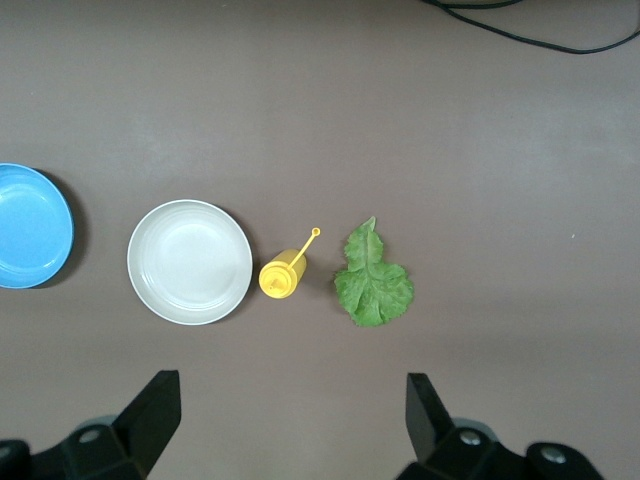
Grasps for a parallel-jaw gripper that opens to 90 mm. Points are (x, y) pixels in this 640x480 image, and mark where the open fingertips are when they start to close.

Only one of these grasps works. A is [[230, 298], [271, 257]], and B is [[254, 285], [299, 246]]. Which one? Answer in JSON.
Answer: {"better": "B", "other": "slips"}

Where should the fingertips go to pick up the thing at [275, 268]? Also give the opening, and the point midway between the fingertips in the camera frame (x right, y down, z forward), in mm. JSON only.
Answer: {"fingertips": [[259, 259], [302, 291]], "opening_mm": 68, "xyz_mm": [-53, 44, 496]}

